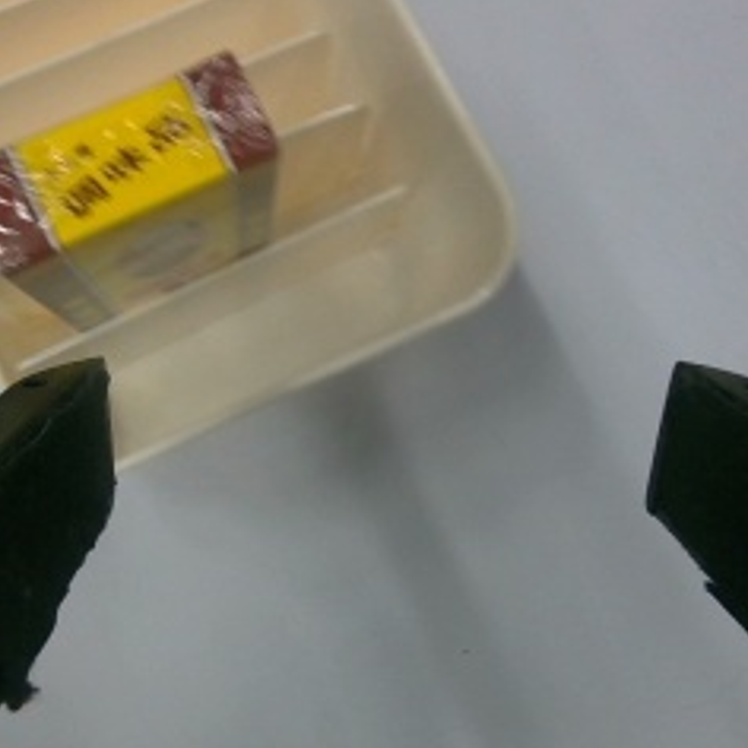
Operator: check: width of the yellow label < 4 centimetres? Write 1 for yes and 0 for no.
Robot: 1
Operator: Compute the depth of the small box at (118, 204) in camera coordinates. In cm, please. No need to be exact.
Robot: Approximately 13 centimetres
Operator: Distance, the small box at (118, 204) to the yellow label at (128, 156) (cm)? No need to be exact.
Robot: Approximately 1 centimetre
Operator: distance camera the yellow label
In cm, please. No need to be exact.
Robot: Approximately 13 centimetres
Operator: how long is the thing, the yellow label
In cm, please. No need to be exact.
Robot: Approximately 3 centimetres
